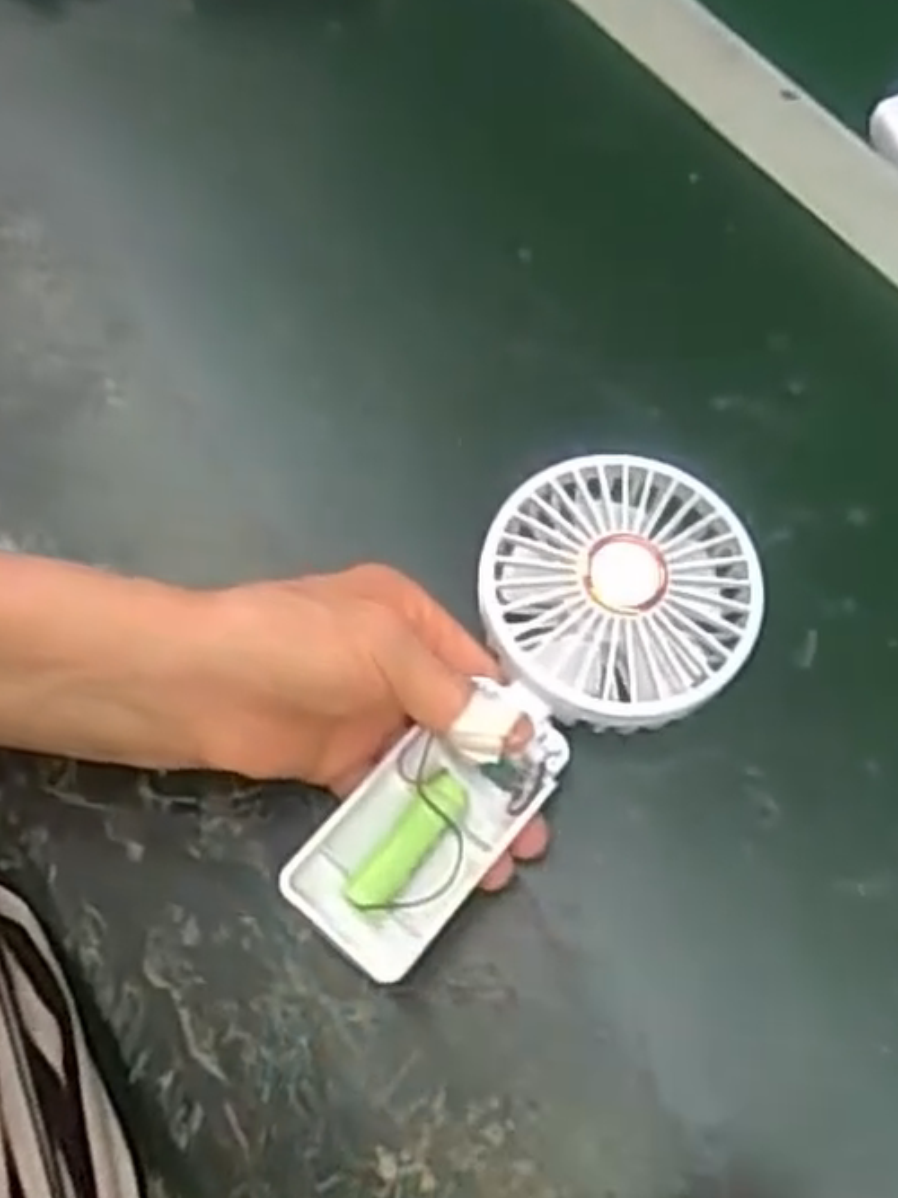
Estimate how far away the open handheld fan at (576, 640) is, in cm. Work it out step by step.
Endpoints: (716, 493), (298, 912)
True size ≈ 18.5 cm
Apparent size = √((716 − 298)² + (912 − 493)²) = 592 px
Focal length ≈ 1190 px
Distance from the camera = focal length × true size / apparent size = 1190 × 18.5 / 592 = 37.2 cm
